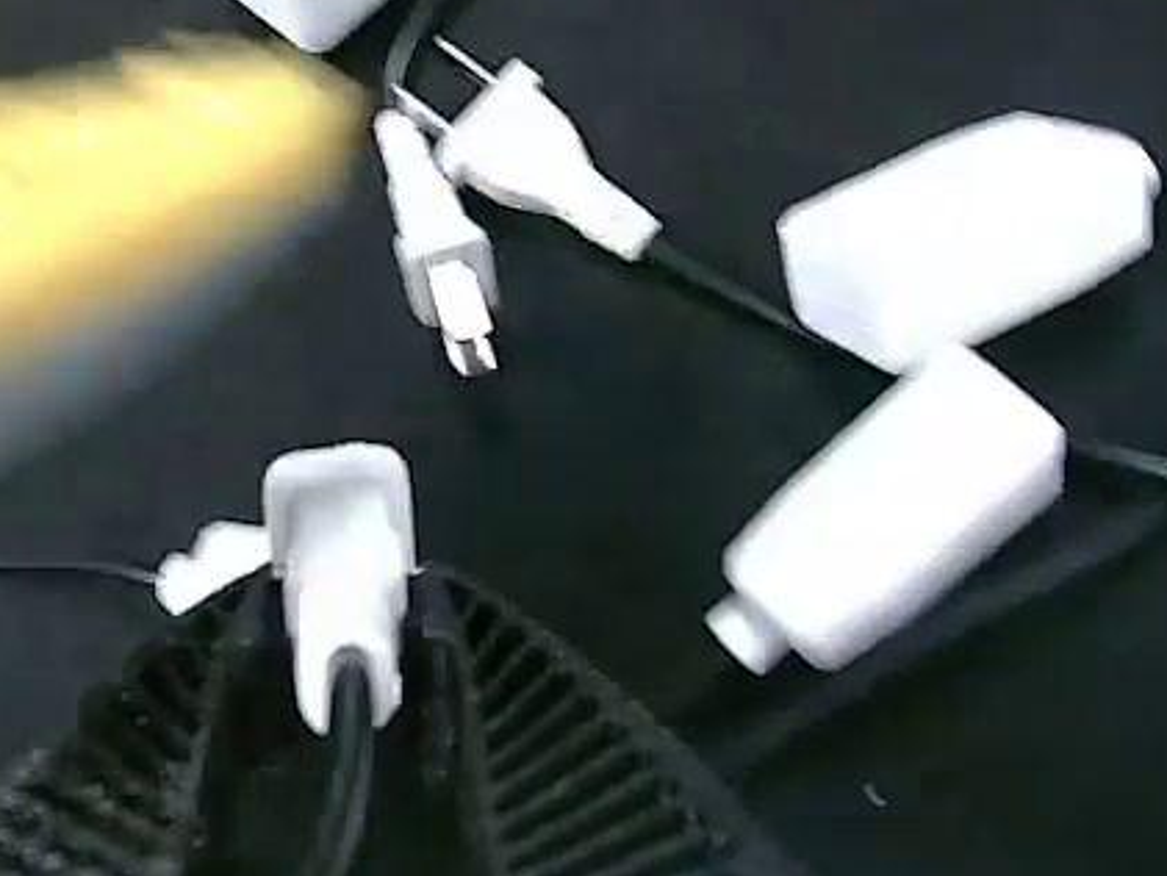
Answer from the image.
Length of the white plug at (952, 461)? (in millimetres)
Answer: 57 mm
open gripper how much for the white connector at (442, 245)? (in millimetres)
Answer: 15 mm
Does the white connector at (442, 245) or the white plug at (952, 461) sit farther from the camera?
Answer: the white connector
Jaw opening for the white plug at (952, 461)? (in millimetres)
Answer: 28 mm
